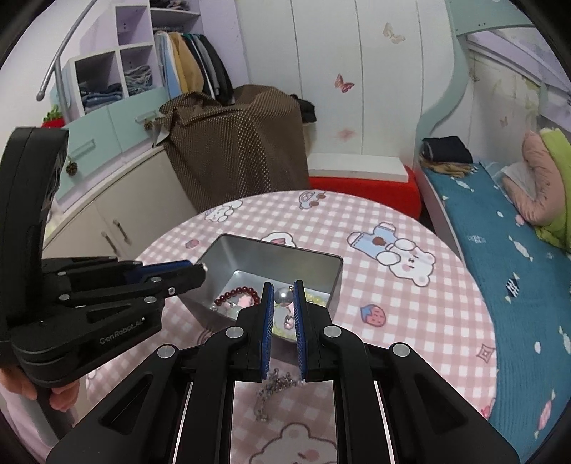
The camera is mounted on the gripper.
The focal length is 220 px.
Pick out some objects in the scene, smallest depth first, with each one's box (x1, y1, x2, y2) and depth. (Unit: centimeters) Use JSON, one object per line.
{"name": "red bead bracelet", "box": [214, 286, 261, 306], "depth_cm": 26.1}
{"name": "gray metal box", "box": [179, 234, 343, 364], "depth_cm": 28.3}
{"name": "brown cloth", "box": [156, 85, 309, 212], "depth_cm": 83.1}
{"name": "folded dark clothing", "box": [421, 136, 473, 163], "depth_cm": 93.7}
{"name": "brown cloth", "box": [420, 157, 472, 178], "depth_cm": 93.8}
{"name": "red storage box", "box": [310, 167, 421, 220], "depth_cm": 114.1}
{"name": "folded dark clothing", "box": [290, 94, 317, 123], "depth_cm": 116.2}

